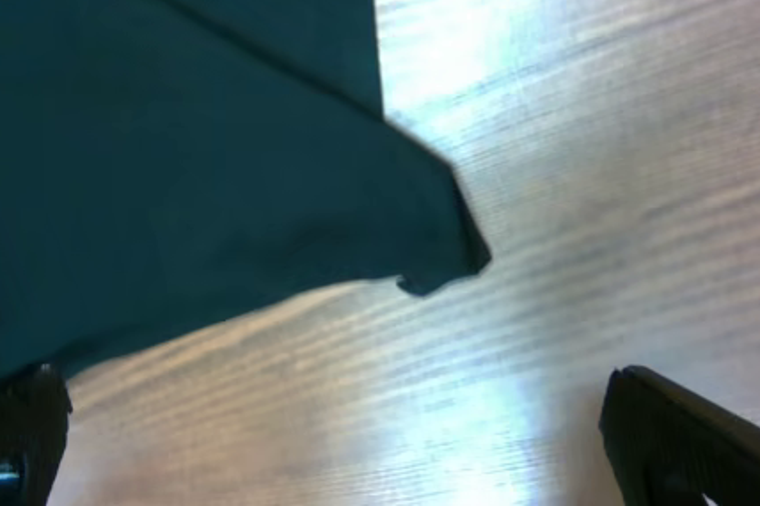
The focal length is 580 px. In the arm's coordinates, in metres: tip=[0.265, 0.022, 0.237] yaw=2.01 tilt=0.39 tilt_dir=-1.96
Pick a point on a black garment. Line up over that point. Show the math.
Black garment: at (93, 160)
Where the gripper would land: (450, 185)
Offset right in the picture ≈ -0.242 m
Offset up in the picture ≈ 0.007 m
Picture right, in the arm's axes = (cos(yaw), sin(yaw)) = (cos(2.01), sin(2.01)) = (-0.425, 0.905)
Picture up, in the arm's axes = (-sin(yaw), cos(yaw)) = (-0.905, -0.425)
Move = offset right * picture right + offset up * picture up = -0.242 * (-0.425, 0.905) + 0.007 * (-0.905, -0.425) = (0.097, -0.222) m
Goal = tip + move = (0.265, 0.022) + (0.097, -0.222) = (0.362, -0.200) m
Length of the move = sqrt(0.097^2 + (-0.222)^2) = 0.242 m
Lined up to begin with (within 0.02 m)? 0.242 >= 0.02, so no
